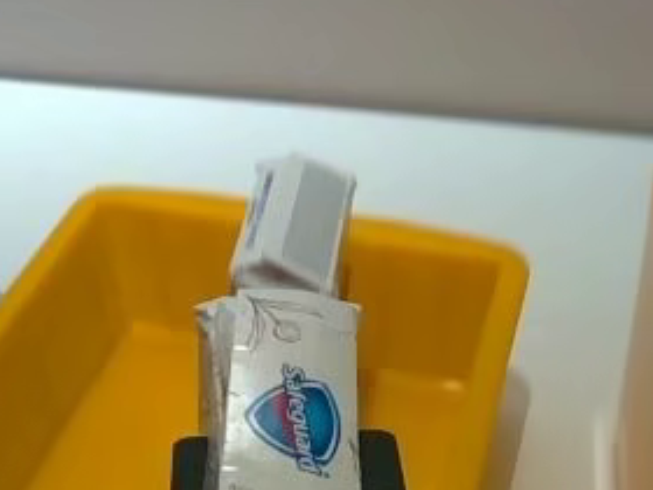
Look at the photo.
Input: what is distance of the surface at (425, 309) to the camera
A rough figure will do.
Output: I'd estimate 34 centimetres.
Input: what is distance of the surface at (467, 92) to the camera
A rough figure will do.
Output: I'd estimate 48 centimetres.
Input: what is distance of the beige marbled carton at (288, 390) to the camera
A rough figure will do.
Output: I'd estimate 15 centimetres.
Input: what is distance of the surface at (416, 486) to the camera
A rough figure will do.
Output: I'd estimate 33 centimetres.
